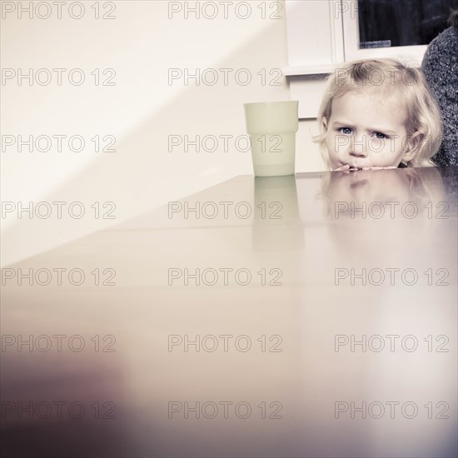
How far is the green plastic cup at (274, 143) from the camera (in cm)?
255.0
